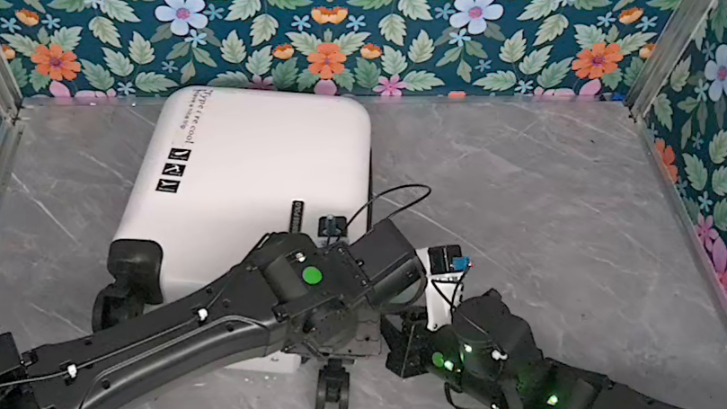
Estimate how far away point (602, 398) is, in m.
0.59
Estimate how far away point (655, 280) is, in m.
0.99
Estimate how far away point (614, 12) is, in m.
1.12
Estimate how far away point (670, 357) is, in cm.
91.8
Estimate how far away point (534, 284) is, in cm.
98.7
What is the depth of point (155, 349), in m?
0.46
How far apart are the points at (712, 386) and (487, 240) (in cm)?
35.1
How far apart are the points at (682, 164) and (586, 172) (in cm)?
17.6
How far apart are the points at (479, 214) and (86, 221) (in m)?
0.63
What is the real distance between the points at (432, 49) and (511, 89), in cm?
18.7
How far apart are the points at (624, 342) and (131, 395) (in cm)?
75.9
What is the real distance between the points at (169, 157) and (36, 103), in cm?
51.3
